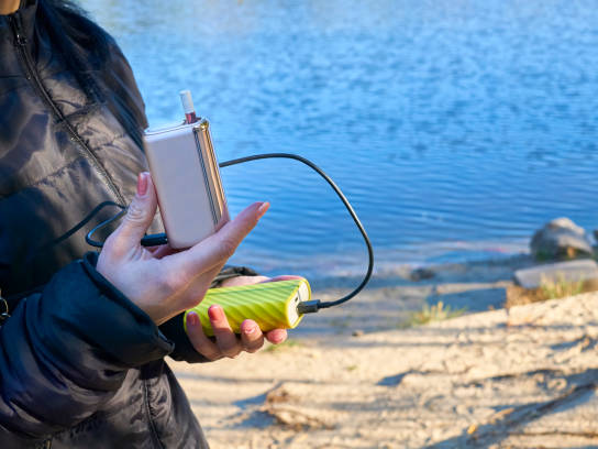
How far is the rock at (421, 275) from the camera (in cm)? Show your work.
Edge pixels: (409, 276), (435, 272)
Actual size ≈ 20.6 cm
Size in pixels = √((435 - 409)² + (276 - 272)²) = 26 px
Focal length ≈ 720 px
Distance from the camera = focal length · actual size / size in pixels = 720 · 20.6 / 26 = 570.5 cm
